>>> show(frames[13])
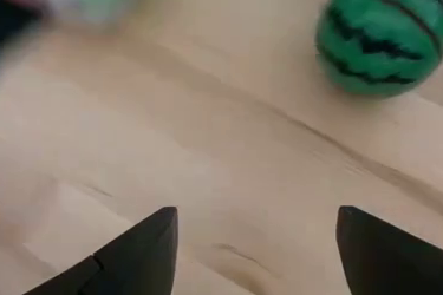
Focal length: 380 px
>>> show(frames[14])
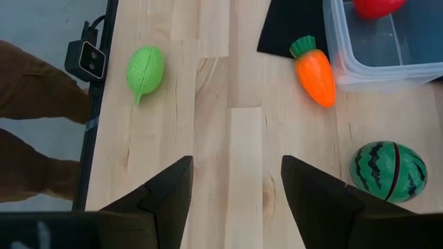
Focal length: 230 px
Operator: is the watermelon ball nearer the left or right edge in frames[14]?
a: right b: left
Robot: a
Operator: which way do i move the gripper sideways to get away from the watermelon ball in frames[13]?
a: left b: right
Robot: a
